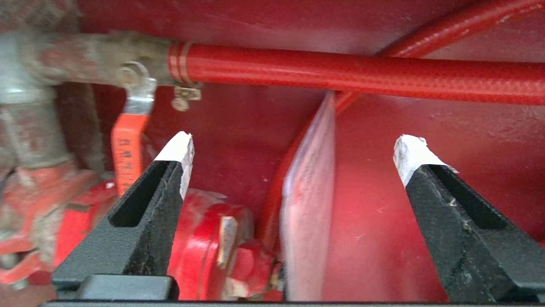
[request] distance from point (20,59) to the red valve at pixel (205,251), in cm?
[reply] Around 17.9 centimetres.
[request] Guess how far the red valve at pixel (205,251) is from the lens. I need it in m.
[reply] The depth is 0.184 metres.
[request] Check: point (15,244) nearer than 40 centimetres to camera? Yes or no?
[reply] Yes
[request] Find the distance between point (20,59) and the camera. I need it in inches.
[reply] Point (20,59) sits about 7.2 inches away.
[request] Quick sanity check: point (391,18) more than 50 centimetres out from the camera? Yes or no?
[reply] No
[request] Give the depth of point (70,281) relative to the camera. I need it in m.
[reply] I'd estimate 0.067 metres.
